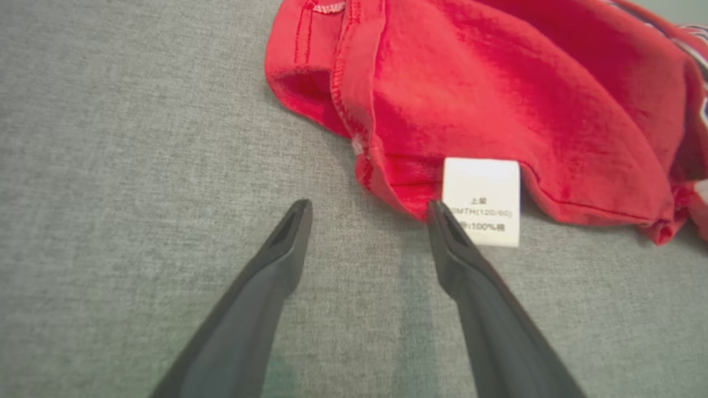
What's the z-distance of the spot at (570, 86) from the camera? 12.0 cm
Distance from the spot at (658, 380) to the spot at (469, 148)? 14.2 cm
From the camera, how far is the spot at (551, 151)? 12.9 cm
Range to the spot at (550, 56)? 11.9 cm
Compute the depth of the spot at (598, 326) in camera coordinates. 12.2 cm
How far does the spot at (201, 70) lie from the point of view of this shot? 11.7 cm
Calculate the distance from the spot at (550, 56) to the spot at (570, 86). 1.6 cm
